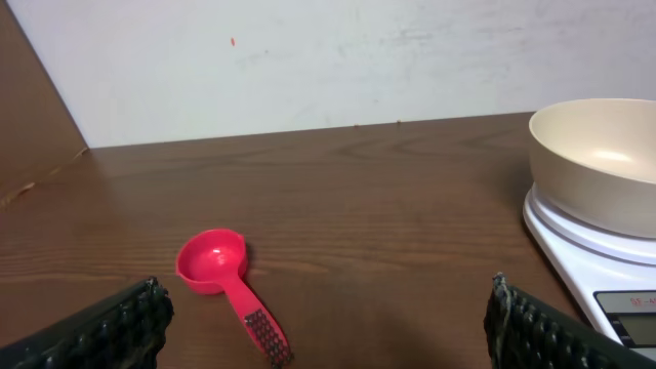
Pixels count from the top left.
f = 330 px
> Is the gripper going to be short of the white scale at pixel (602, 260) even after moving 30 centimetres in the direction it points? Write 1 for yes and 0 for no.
0
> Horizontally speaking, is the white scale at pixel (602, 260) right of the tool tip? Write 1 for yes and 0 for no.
1
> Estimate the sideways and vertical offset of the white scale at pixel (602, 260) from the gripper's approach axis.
right 22.0 centimetres / down 10.1 centimetres
